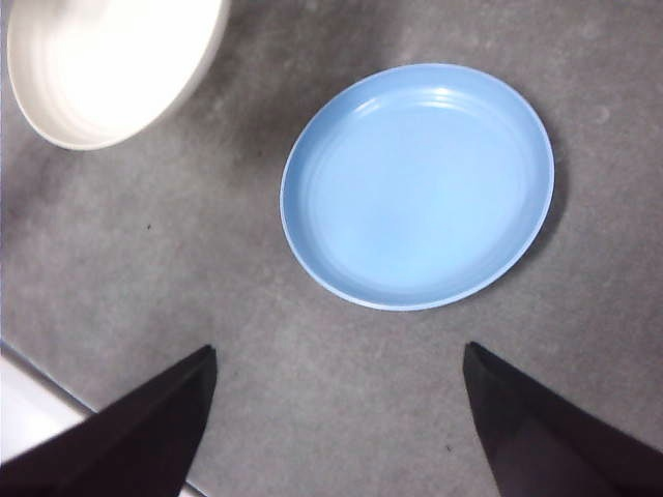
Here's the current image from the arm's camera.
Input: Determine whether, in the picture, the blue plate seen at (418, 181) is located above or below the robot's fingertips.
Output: Above.
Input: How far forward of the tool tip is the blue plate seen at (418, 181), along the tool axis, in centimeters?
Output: 25.1 cm.
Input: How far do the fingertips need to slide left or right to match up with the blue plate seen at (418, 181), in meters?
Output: 0.060 m to the right.
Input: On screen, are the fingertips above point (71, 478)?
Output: Yes.
